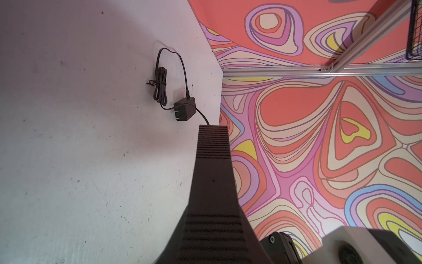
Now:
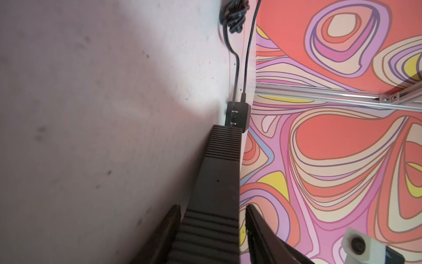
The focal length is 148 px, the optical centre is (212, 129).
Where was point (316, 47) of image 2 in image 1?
[258, 37]
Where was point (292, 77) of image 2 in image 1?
[252, 60]
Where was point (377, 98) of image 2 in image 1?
[320, 69]
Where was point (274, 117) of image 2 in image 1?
[242, 95]
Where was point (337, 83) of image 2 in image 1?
[287, 61]
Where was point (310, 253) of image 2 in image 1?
[274, 195]
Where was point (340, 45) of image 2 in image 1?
[275, 33]
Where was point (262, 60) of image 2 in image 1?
[221, 51]
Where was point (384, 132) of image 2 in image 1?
[326, 96]
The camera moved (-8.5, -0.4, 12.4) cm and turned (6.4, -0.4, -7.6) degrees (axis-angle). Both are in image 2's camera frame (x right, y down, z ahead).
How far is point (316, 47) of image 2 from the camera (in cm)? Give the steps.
Match in image 1: (258, 37)
Lens distortion: small, but non-square pixels can throw off triangulation
Depth by eye ≈ 38.4 cm
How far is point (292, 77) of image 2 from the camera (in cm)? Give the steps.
Match in image 1: (252, 60)
Lens distortion: small, but non-square pixels can throw off triangulation
Depth by eye ≈ 52.7 cm
